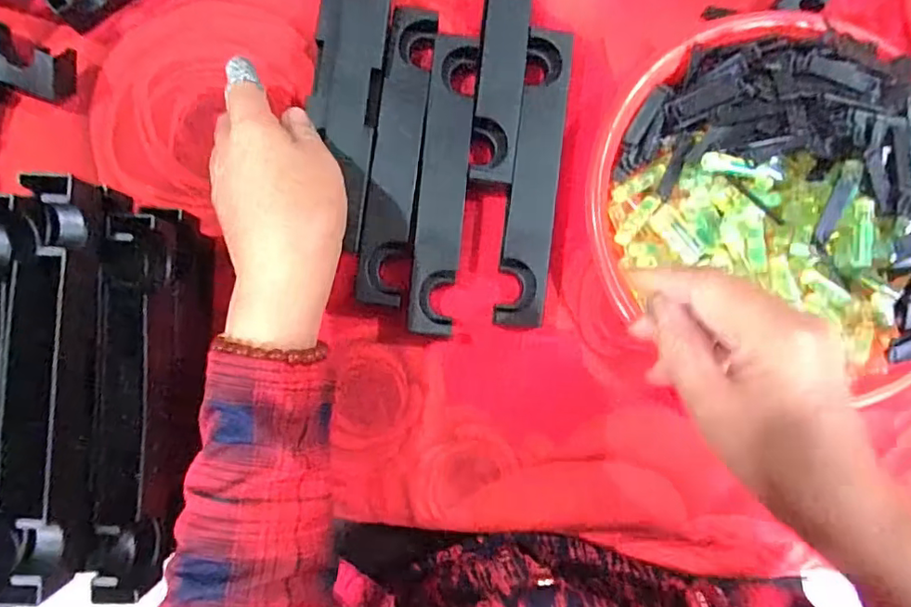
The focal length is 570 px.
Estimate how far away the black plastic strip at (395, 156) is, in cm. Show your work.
Edges: (414, 9), (378, 304)
True size ≈ 19.4 cm
Size in pixels = √((414 − 378)² + (304 − 9)²) = 297 px
Depth = focal length × true size ÷ size in pixels = 570 × 19.4 ÷ 297 = 37.2 cm
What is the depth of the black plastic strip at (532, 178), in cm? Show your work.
Edges: (551, 29), (517, 326)
True size ≈ 19.6 cm
Size in pixels = √((551 − 517)² + (326 − 29)²) = 299 px
Depth = focal length × true size ÷ size in pixels = 570 × 19.6 ÷ 299 = 37.4 cm
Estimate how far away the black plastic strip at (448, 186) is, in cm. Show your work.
Edges: (457, 36), (427, 335)
True size ≈ 19.6 cm
Size in pixels = √((457 − 427)² + (335 − 36)²) = 301 px
Depth = focal length × true size ÷ size in pixels = 570 × 19.6 ÷ 301 = 37.1 cm
